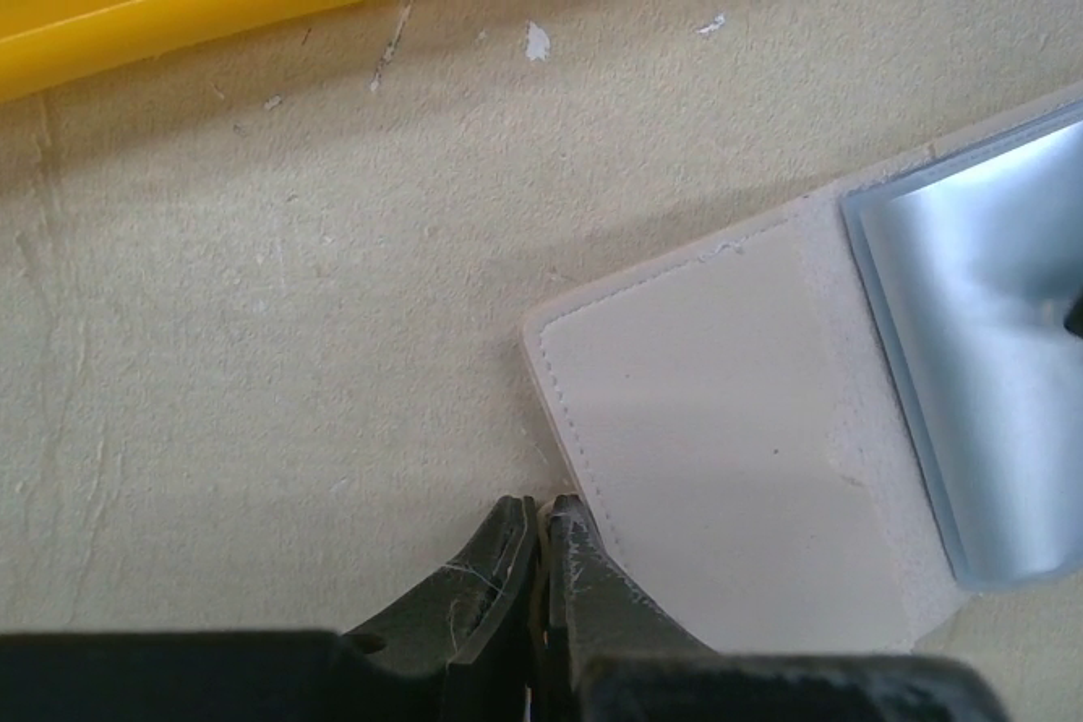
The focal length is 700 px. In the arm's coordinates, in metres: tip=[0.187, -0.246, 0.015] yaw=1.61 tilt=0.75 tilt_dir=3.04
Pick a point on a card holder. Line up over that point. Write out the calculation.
Card holder: pixel (727, 422)
Where the gripper would land: (542, 507)
Error right in the picture ≈ 0.039 m
Error up in the picture ≈ 0.019 m
Picture right, in the arm's axes = (cos(yaw), sin(yaw)) = (cos(1.61), sin(1.61)) = (-0.039, 0.999)
Picture up, in the arm's axes = (-sin(yaw), cos(yaw)) = (-0.999, -0.039)
Move = error right × picture right + error up × picture up = 0.039 × (-0.039, 0.999) + 0.019 × (-0.999, -0.039) = (-0.021, 0.038) m
New position = tip + move = (0.187, -0.246) + (-0.021, 0.038) = (0.166, -0.208) m
Distance to move = √((-0.021)² + 0.038²) = 0.043 m
Lined up already (within 0.02 m)? 0.043 ≥ 0.02, so no
